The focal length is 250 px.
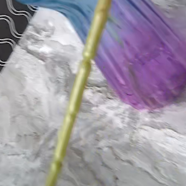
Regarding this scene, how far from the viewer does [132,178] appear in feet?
1.045

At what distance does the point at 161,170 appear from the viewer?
0.305 metres

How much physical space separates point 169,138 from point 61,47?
269mm

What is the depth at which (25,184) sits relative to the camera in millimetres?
405

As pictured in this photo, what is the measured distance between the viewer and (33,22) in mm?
586

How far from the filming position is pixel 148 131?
331 millimetres

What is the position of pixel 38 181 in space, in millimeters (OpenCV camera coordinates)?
(-87, 128, 393)

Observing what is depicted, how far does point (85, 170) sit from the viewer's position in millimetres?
357

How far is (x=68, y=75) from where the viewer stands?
17.66 inches

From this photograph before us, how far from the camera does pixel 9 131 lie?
18.78 inches

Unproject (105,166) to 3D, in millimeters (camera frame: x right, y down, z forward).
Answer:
(13, 91, 344)

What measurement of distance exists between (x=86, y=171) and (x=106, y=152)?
0.126ft
